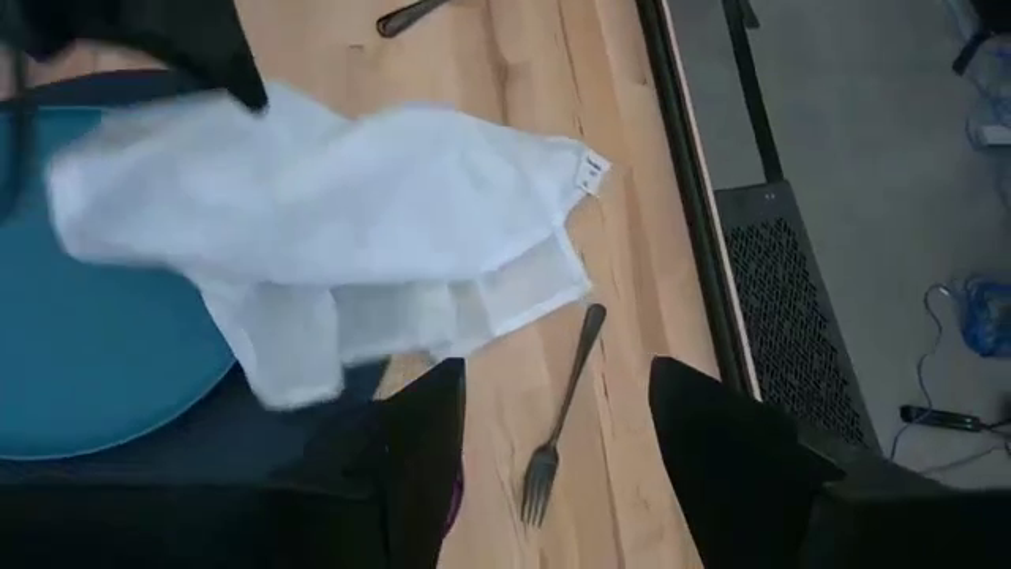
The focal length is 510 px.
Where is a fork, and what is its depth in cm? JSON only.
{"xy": [539, 481], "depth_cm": 44.6}
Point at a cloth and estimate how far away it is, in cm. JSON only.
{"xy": [364, 236], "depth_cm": 41.8}
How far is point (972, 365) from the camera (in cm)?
167.5
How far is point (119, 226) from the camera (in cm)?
35.1
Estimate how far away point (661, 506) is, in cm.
47.2
